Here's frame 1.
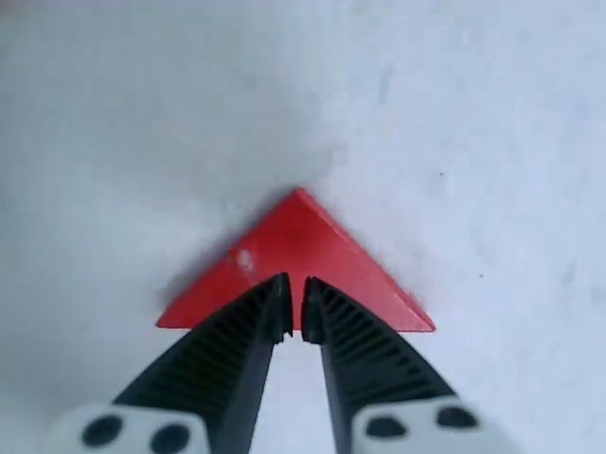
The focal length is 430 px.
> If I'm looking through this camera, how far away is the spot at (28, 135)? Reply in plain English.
About 14.1 cm.
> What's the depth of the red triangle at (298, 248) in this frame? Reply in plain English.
14.6 cm, roughly.
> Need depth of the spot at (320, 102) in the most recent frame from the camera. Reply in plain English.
The depth is 14.1 cm.
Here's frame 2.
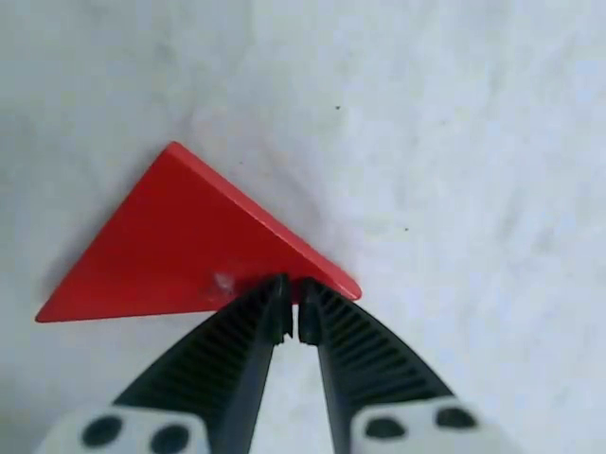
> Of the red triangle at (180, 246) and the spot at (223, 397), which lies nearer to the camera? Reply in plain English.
Pretty sure it's the spot at (223, 397).
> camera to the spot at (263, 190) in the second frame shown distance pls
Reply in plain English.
It's 12.7 cm away.
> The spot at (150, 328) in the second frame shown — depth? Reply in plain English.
13.9 cm or so.
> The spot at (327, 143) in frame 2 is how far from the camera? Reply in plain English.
Around 12.4 cm.
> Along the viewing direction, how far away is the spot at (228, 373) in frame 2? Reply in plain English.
About 9.2 cm from the camera.
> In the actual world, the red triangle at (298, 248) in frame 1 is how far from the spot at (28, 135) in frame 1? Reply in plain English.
roughly 9.6 cm
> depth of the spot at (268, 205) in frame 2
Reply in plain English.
12.9 cm from the camera.
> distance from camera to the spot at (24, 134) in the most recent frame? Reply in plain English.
Roughly 12.1 cm from the viewpoint.
